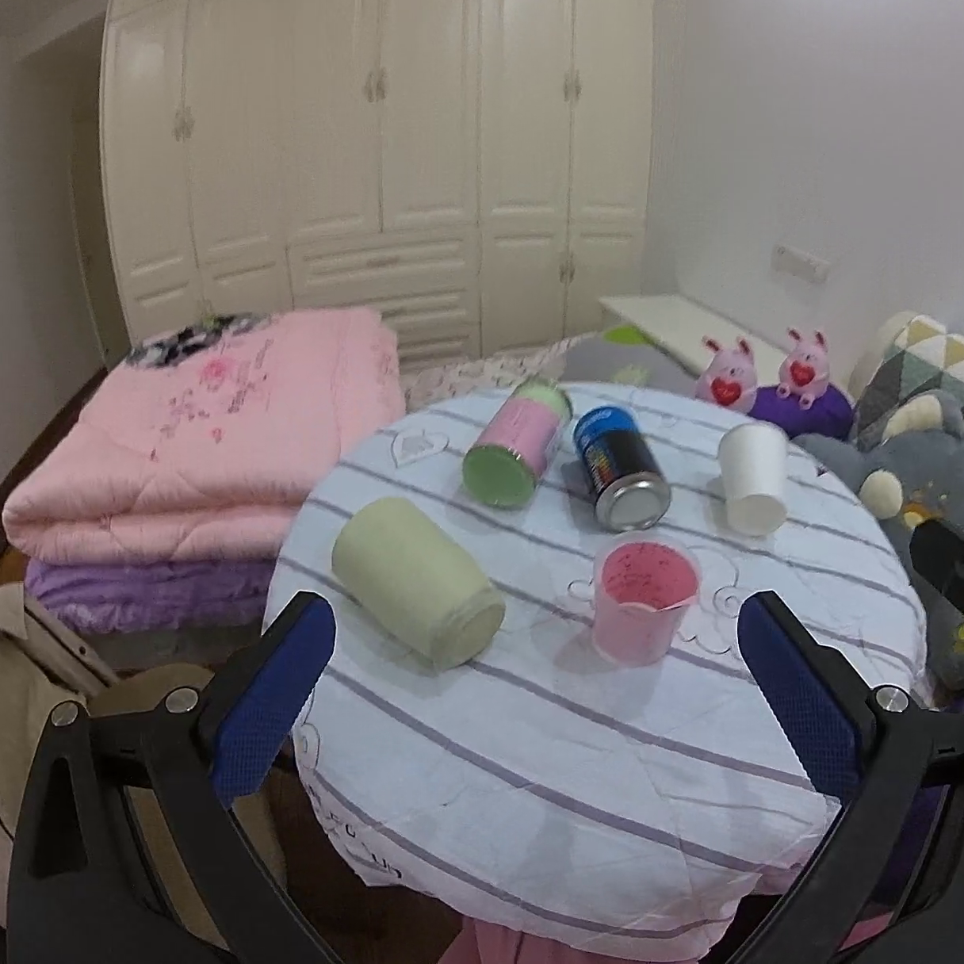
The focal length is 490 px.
Prompt: Does the pink-and-green can at (515,445) measure less than 0.042 m from side to side? Yes or no?
Response: No.

Prompt: Does the blue-black can at (618,473) measure less than 0.03 m from side to side? Yes or no?
Response: No.

Prompt: What's the distance to the blue-black can at (618,473) from the camera position, in m? Digits only.
Response: 0.383

Prompt: closest to cam between the pale green cup at (417,591) and the pink-and-green can at (515,445)?
Response: pale green cup

Prompt: Which has more distance from the camera: the round striped table at (544,750) or the white paper cup at (754,477)?
Response: white paper cup

Prompt: What is the real-world size of the pale green cup at (417,591) at its longest, in m? Digits only.
Response: 0.121

